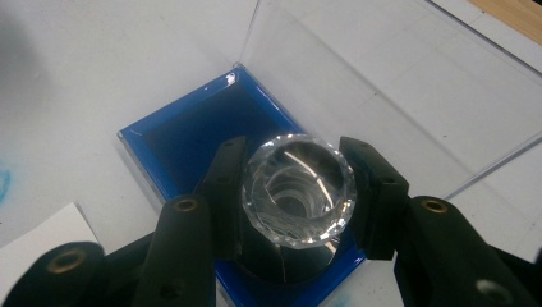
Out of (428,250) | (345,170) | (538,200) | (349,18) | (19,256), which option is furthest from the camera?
(349,18)

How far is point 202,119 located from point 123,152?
0.052 metres

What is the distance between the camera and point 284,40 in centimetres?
21.8

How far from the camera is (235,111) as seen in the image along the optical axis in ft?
0.547

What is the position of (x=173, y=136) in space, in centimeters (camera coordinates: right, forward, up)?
(-5.5, 15.7, 1.0)

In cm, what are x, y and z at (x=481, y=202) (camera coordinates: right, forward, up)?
(12.7, 16.7, -3.0)

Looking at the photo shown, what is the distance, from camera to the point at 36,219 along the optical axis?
0.145m

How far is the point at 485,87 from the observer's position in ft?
0.688

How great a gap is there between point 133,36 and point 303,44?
0.426 ft

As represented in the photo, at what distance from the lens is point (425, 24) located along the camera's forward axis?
0.782 ft

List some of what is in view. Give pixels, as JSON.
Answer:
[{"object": "clear faceted stamp", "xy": [298, 188]}]

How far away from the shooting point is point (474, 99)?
20.4 centimetres

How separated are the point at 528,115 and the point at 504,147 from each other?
4.0cm

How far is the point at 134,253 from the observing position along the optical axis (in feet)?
0.219

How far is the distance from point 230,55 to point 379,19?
0.437 feet

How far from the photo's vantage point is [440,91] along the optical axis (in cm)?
20.5

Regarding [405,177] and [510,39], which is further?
[510,39]

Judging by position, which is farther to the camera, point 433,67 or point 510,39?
point 510,39
